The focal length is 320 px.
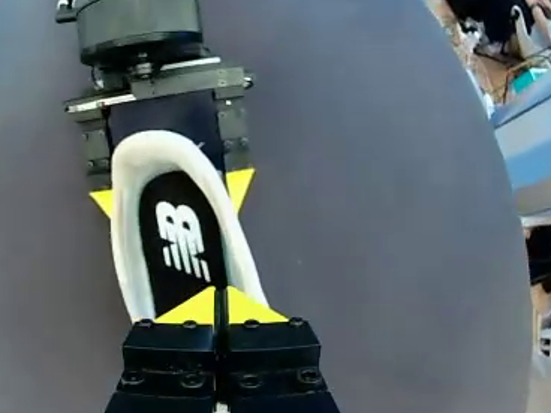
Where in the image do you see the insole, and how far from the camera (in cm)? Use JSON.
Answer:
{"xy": [180, 243], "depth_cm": 21.5}

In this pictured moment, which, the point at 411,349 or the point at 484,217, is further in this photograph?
the point at 484,217

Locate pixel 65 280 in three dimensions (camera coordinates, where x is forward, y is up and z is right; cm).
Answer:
(22.3, -7.0, -17.5)

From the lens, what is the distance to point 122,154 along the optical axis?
14.3cm

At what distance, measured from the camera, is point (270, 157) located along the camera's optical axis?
28.1 cm

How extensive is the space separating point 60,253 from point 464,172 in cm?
43.3

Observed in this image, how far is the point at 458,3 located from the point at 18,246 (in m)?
2.209

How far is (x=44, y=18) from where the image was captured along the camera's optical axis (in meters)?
0.250

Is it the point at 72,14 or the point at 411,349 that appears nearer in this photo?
the point at 72,14

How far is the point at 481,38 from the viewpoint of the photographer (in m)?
1.396

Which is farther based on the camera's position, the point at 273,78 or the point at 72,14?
the point at 273,78

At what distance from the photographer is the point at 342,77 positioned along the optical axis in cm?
31.4

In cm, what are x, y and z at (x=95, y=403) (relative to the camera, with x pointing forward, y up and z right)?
(21.0, -18.5, -14.9)

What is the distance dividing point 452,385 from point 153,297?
0.347m

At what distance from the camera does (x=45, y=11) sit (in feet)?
0.824

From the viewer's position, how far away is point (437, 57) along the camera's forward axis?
357 millimetres

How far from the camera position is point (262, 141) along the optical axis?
0.926 feet

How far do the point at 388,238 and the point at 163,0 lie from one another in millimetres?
271
